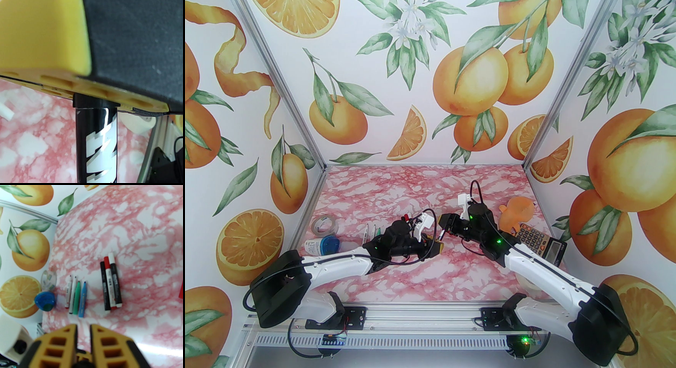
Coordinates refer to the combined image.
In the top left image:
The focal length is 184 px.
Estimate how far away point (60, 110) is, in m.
0.321
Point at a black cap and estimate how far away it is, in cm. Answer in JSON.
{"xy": [94, 103], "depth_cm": 5.5}
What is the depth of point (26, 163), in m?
0.234
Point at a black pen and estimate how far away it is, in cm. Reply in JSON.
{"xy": [94, 152], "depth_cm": 5.8}
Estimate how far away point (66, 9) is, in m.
0.031
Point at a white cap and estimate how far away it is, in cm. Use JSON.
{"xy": [3, 110], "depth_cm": 23.7}
